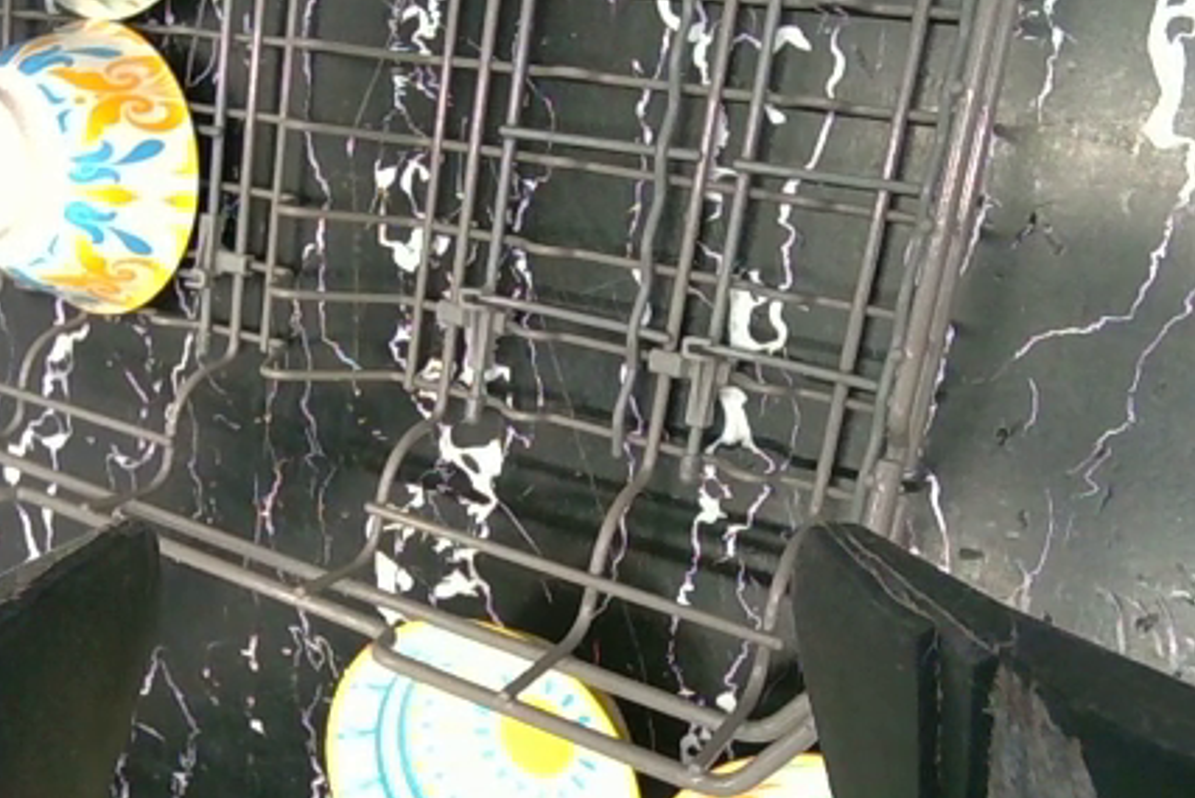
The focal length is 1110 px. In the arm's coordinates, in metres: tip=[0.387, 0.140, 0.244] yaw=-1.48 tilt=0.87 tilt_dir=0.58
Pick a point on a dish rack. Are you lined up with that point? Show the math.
Dish rack: at (594, 130)
Spot straight below the gripper: (833, 382)
Gap right in the image ≈ -0.085 m
Gap up in the image ≈ 0.080 m
Image right, in the arm's axes = (cos(yaw), sin(yaw)) = (cos(-1.48), sin(-1.48)) = (0.091, -0.996)
Image up, in the arm's axes = (-sin(yaw), cos(yaw)) = (0.996, 0.091)
Move = gap right * image right + gap up * image up = -0.085 * (0.091, -0.996) + 0.080 * (0.996, 0.091) = (0.072, 0.092) m
Target = tip + move = (0.387, 0.140) + (0.072, 0.092) = (0.459, 0.232) m
Length of the move = sqrt(0.072^2 + 0.092^2) = 0.117 m
Lined up (within 0.02 m)? 0.117 >= 0.02, so no
